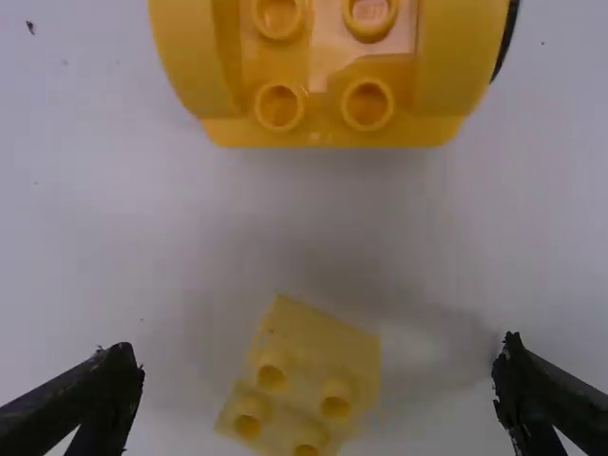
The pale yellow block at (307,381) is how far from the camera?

89 mm

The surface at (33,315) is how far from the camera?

122 mm

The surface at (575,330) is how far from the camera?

95 mm

